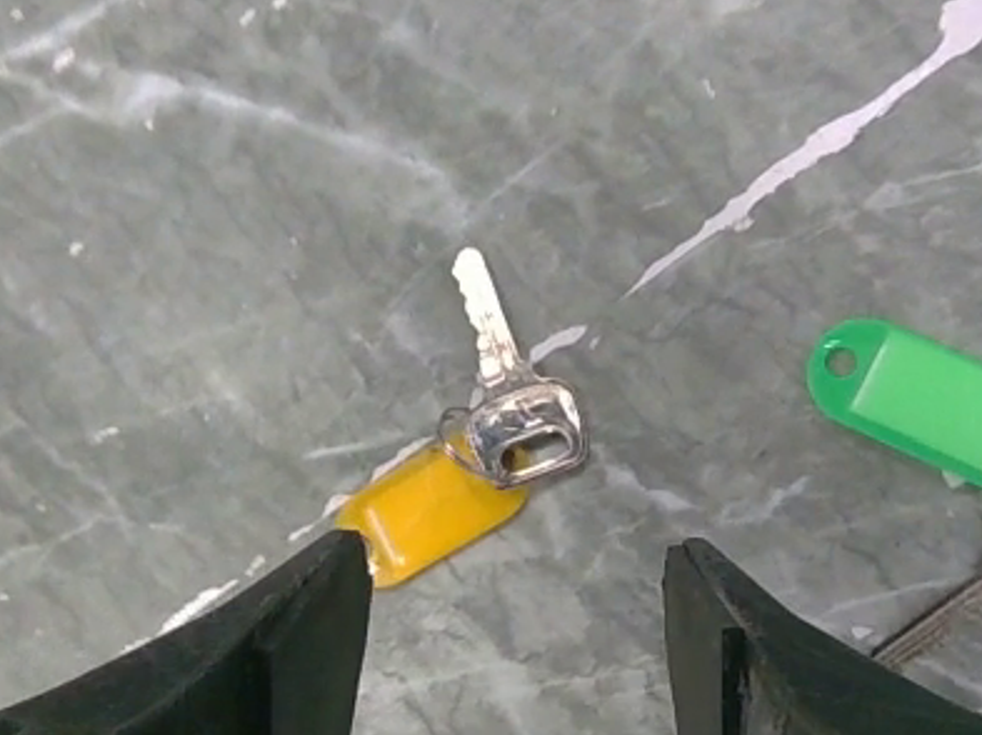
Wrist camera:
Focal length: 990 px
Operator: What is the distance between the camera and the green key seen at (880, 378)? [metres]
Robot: Around 0.193 m.
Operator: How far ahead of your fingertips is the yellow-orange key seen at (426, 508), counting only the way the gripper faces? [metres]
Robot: 0.042 m.
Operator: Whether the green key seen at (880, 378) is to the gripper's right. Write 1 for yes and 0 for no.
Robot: 1
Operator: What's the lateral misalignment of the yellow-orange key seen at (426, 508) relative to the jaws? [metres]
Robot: Looks like 0.025 m left.
